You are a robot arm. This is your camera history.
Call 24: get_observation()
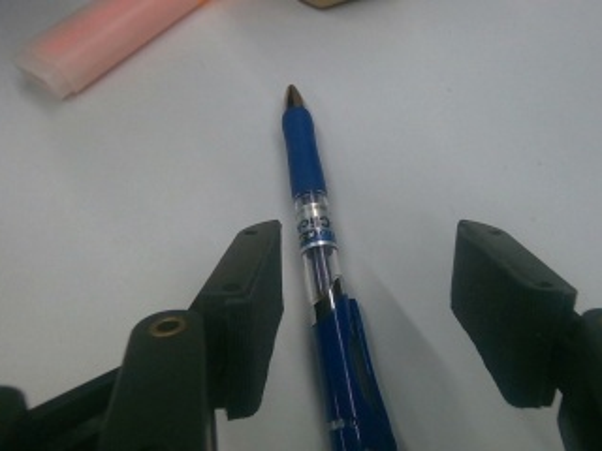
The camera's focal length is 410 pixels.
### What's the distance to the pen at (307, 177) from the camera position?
Approximately 13.8 cm.

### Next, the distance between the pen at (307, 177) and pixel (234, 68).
Approximately 7.5 cm.

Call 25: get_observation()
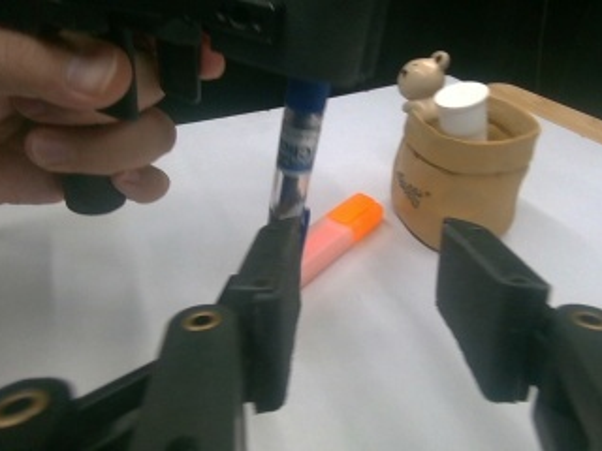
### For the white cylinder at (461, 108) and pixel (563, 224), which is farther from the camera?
Pixel (563, 224).

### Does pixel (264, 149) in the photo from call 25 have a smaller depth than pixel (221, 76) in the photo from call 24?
No.

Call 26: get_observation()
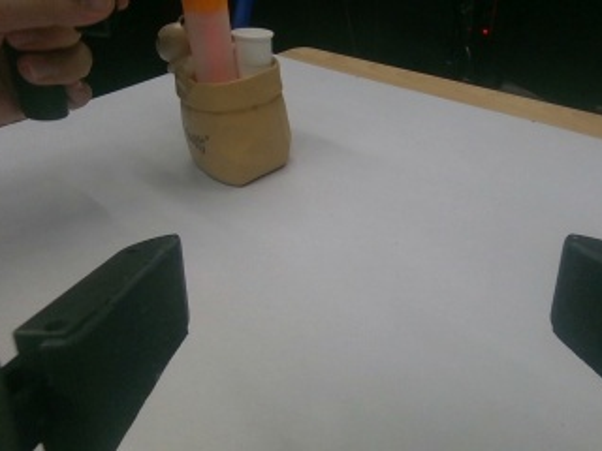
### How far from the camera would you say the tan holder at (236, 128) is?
Approximately 27.7 cm.

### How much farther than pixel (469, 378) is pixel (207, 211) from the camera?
Approximately 11.3 cm.

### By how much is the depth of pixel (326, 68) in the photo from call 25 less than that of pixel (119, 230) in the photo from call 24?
3.9 cm.

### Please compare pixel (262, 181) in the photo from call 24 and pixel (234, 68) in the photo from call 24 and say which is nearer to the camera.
Pixel (262, 181) in the photo from call 24.

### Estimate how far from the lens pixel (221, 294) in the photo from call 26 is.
Approximately 22.4 cm.

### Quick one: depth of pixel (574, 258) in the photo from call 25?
Approximately 24.4 cm.

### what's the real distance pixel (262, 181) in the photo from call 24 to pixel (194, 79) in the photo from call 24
Approximately 6.2 cm.

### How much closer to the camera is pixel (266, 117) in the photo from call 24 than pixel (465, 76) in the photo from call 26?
161.7 cm.

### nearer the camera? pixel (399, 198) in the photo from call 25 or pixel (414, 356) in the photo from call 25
Pixel (414, 356) in the photo from call 25.

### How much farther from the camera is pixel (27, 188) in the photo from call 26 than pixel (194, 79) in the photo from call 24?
14.9 cm.

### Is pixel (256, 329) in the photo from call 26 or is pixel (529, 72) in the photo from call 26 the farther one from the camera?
Pixel (529, 72) in the photo from call 26.

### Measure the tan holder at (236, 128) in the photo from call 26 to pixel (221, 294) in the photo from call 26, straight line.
Approximately 11.5 cm.

